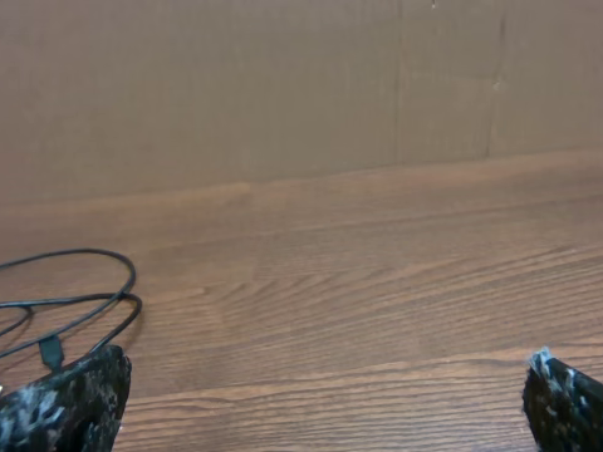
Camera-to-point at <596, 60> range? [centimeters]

55.8

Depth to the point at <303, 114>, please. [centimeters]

58.1

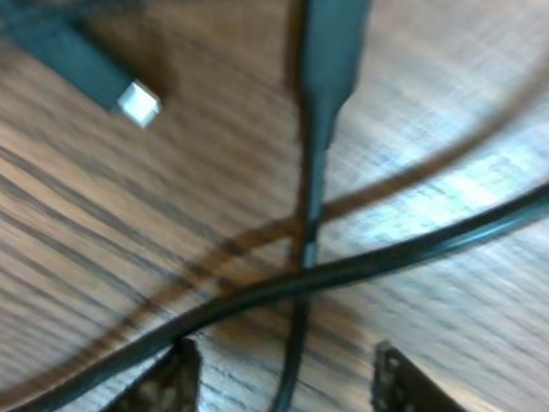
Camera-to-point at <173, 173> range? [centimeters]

10.7

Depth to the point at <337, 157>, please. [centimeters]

10.4

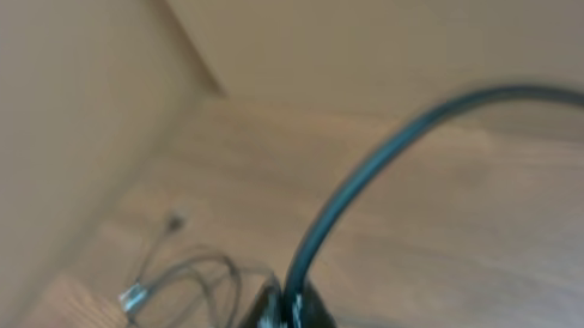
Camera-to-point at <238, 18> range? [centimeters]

53.8

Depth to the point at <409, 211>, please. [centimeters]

43.6

